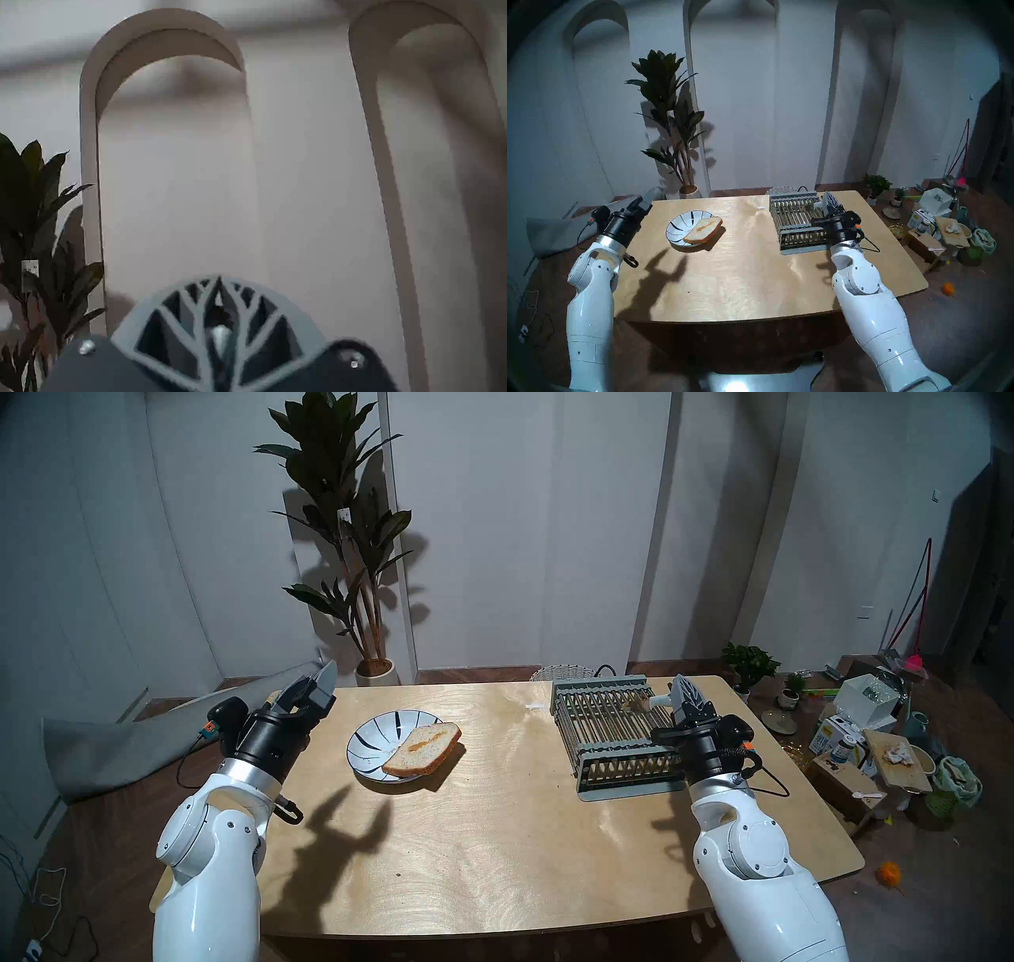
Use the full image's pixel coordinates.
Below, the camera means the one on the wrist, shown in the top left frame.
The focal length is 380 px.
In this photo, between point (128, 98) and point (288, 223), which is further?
point (128, 98)

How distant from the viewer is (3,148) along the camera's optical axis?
1253mm

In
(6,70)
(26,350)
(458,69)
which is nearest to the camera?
(26,350)

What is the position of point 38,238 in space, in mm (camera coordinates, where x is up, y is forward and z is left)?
(-194, 1502, 917)

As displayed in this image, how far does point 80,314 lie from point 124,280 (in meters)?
0.264

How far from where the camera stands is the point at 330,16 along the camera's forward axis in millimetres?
1723

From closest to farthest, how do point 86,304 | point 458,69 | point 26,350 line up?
1. point 26,350
2. point 86,304
3. point 458,69

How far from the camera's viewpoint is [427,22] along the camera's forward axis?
1.940 m

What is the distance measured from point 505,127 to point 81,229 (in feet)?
6.897

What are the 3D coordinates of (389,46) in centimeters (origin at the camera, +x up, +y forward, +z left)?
(78.0, 191.5, -72.4)

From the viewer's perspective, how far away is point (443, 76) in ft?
6.206

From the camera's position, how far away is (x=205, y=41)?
6.241ft

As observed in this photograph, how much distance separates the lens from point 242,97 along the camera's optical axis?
73.13 inches

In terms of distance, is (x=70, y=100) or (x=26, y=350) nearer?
(x=26, y=350)

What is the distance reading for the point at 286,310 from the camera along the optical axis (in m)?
0.092

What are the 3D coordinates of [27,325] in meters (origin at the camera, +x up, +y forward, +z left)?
(-0.531, 1.381, 0.895)

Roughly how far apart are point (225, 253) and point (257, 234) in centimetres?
17.6

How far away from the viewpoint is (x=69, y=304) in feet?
4.704

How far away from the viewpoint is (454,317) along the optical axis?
5.628ft

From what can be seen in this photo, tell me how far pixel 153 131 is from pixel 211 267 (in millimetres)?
736

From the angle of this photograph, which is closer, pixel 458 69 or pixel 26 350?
pixel 26 350

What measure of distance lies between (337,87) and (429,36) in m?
0.726

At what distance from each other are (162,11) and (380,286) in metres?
1.616
